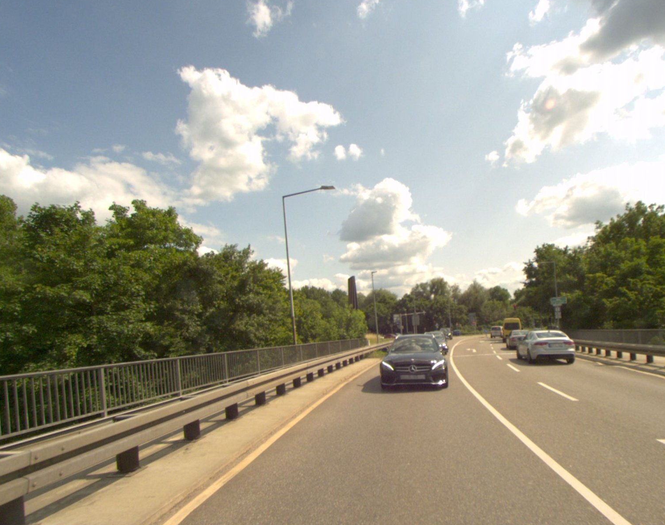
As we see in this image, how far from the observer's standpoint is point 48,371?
1456 cm

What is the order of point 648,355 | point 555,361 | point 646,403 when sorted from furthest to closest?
point 555,361, point 648,355, point 646,403

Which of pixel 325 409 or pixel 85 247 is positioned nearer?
pixel 325 409

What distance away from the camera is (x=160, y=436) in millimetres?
4492

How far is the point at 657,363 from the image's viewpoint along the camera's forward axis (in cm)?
1264

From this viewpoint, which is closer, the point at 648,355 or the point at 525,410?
the point at 525,410

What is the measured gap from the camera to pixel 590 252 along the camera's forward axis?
1822 inches

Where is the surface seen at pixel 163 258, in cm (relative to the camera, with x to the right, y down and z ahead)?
(-830, 2, 2214)

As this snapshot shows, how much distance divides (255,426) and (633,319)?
32086mm

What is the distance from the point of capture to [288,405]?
8790mm

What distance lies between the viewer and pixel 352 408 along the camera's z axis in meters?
8.43

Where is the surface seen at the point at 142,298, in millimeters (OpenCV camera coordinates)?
(-8196, 1755, 19164)

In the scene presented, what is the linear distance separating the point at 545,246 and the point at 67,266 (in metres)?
55.8

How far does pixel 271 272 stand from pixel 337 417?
14.5 meters

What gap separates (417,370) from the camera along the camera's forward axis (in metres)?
10.7

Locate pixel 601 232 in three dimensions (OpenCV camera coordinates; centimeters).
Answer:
(4322, -500, 6044)

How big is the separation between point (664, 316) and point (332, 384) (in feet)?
91.5

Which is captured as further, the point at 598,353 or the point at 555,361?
the point at 598,353

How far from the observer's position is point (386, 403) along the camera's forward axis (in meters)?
8.82

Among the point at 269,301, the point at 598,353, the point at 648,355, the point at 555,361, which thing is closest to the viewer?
the point at 648,355

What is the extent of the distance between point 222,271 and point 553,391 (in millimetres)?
16559

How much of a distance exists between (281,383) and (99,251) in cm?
1193

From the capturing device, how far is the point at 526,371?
13.7 metres
